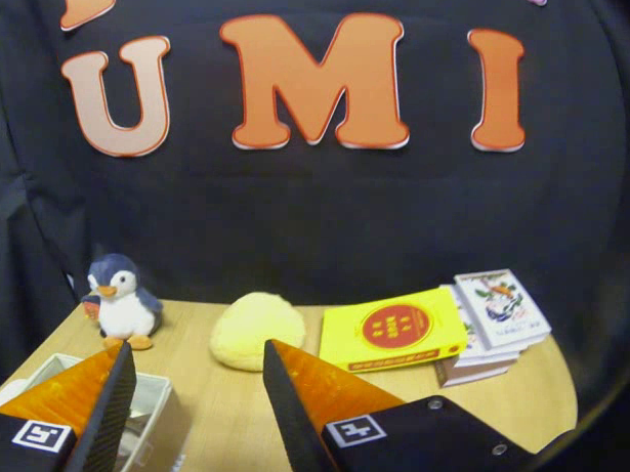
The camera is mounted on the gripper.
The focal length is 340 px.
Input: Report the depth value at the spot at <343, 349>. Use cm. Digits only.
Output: 60.2
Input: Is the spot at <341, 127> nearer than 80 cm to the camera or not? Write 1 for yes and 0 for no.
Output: 1
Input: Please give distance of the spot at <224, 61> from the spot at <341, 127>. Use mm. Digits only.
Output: 285
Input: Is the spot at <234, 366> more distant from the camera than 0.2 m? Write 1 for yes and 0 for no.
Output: 1
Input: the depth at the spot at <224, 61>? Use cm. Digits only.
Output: 58.5
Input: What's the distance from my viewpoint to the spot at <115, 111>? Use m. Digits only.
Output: 0.642
